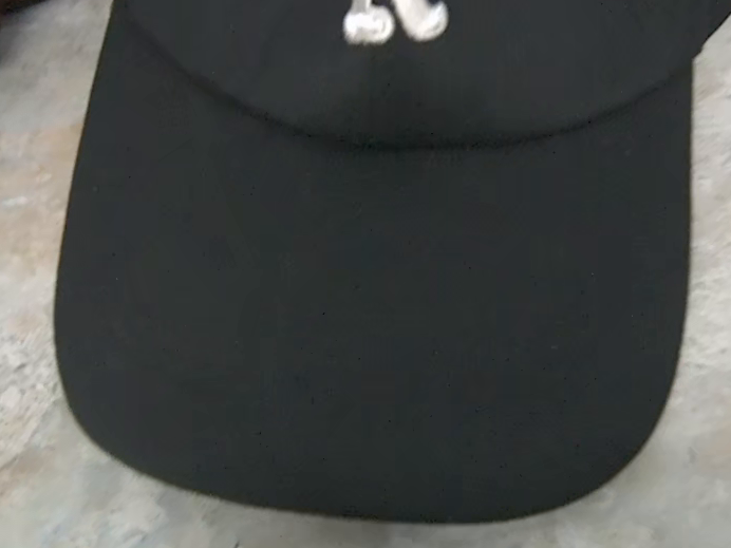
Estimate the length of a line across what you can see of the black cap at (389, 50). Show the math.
Actual size ≈ 17.5 cm
Endpoints: (105, 39), (690, 63)
Size in the image = √((690 − 105)² + (63 − 39)²) = 585 px
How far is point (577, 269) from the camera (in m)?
0.176
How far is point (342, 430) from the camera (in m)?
0.150
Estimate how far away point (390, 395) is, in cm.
15.4
